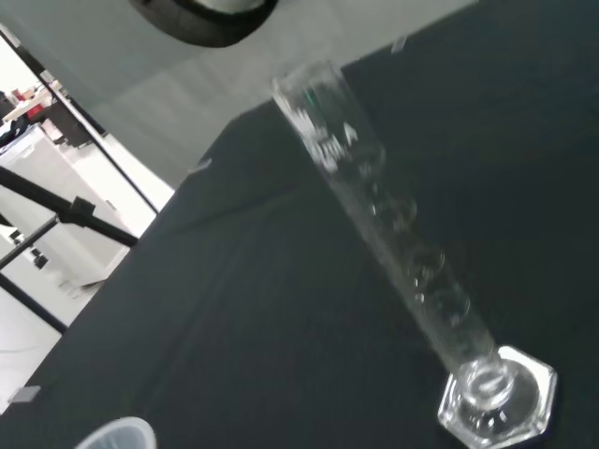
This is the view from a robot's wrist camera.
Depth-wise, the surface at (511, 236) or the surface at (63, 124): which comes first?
Going with the surface at (511, 236).
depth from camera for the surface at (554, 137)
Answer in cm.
The surface at (554, 137) sits about 44.4 centimeters away.
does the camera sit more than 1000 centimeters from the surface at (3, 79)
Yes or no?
No.
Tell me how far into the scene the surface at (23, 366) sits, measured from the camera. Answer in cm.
240.6 centimeters from the camera.
